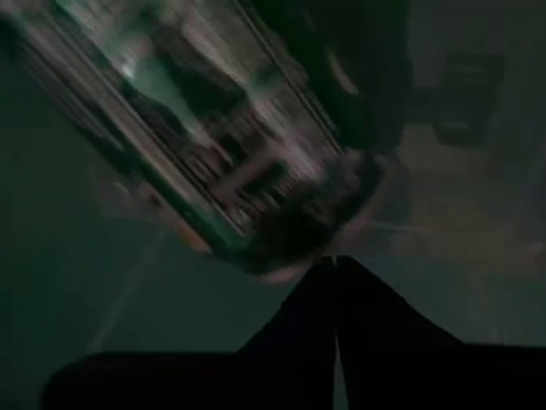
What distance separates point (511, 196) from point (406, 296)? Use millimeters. The distance is about 61 millimeters.
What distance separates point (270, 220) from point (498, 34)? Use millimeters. The distance is about 94 millimeters.
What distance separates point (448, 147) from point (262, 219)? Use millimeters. The distance is about 79 millimeters.
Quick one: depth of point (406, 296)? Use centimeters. That's 16.7 centimeters.
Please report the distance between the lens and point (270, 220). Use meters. The camera is 0.101 meters from point (270, 220).
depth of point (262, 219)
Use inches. That's 4.0 inches.
